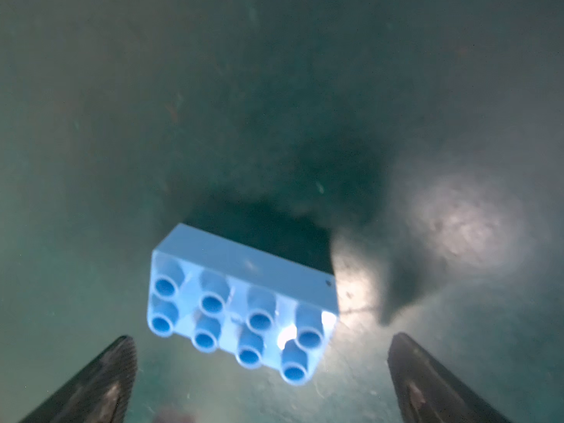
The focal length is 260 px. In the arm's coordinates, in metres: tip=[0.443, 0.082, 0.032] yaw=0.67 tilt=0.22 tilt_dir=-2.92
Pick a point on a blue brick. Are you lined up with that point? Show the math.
Blue brick: at (255, 306)
Spot straight below the gripper: (255, 354)
Error right in the image ≈ 0.001 m
Error up in the image ≈ 0.026 m
Image right, in the arm's axes = (cos(yaw), sin(yaw)) = (cos(0.67), sin(0.67)) = (0.784, 0.621)
Image up, in the arm's axes = (-sin(yaw), cos(yaw)) = (-0.621, 0.784)
Move = error right × image right + error up × image up = 0.001 × (0.784, 0.621) + 0.026 × (-0.621, 0.784) = (-0.015, 0.021) m
New position = tip + move = (0.443, 0.082) + (-0.015, 0.021) = (0.428, 0.103) m
Distance to move = √((-0.015)² + 0.021²) = 0.026 m
Lined up (within 0.02 m)? 0.026 ≥ 0.02, so no
